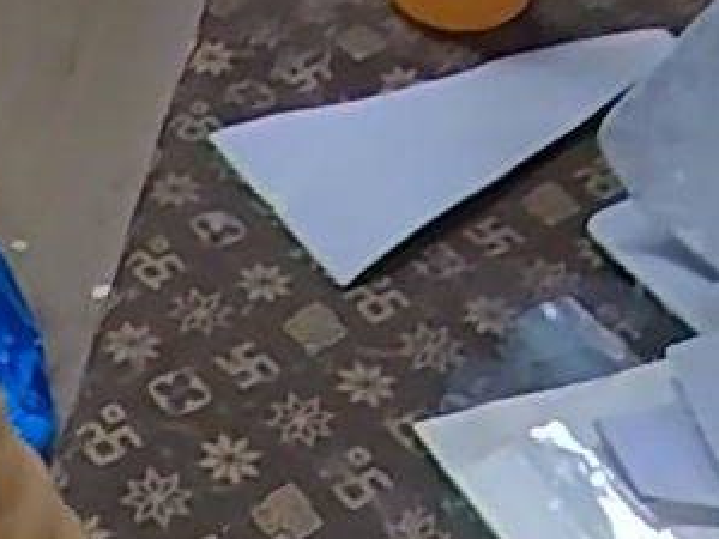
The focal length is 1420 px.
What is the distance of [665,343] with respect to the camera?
565 mm

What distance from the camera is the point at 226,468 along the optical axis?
51.9cm

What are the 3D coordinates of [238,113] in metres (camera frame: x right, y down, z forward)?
(-0.056, -0.072, 0.659)

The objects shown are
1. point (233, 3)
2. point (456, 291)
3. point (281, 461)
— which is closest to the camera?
point (281, 461)

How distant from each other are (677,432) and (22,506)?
32.6 centimetres

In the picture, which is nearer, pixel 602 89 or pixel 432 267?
pixel 432 267

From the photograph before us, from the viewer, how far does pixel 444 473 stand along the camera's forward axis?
52.2 centimetres

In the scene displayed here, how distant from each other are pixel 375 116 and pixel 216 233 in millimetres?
104

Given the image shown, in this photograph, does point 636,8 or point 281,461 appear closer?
point 281,461

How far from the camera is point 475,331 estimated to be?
57.4cm

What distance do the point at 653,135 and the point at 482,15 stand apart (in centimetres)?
15.1

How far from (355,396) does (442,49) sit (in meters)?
0.217

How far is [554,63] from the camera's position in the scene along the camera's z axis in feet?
2.277

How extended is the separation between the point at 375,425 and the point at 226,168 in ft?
0.512

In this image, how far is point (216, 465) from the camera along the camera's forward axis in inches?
20.44

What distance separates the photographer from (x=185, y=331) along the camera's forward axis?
0.563 m

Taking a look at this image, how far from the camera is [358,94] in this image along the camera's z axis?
0.670 metres

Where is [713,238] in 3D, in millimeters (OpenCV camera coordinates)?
(146, -13, 595)

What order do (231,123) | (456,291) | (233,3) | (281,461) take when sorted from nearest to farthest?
(281,461), (456,291), (231,123), (233,3)

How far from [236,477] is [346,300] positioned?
3.90 inches

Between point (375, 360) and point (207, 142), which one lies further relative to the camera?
point (207, 142)

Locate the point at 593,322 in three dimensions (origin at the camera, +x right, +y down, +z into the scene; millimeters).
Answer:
(94, 21, 577)

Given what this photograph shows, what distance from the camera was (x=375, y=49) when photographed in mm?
693
